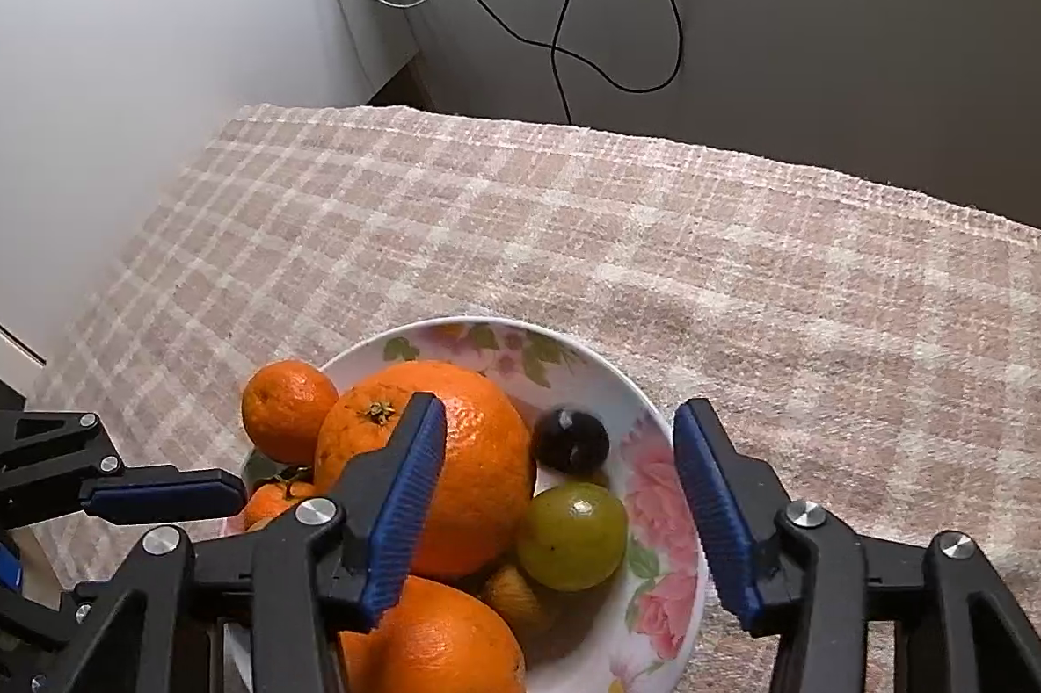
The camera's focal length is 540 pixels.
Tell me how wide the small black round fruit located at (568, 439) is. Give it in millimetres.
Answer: 24 mm
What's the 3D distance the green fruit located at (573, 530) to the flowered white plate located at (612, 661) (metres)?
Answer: 0.044 m
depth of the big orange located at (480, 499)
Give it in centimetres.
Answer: 14.1 cm
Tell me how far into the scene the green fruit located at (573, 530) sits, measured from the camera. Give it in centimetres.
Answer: 13.8 cm
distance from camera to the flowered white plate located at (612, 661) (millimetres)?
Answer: 126 mm
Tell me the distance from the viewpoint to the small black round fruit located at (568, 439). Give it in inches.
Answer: 6.2 in
